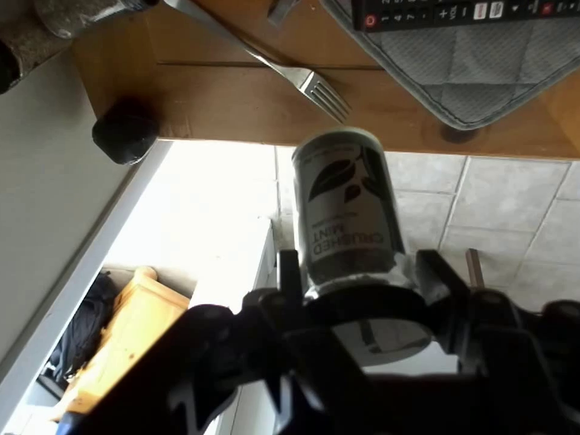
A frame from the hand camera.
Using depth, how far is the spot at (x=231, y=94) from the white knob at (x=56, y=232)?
I can't tell, because I don't see any white knob.
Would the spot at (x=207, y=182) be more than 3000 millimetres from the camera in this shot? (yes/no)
no
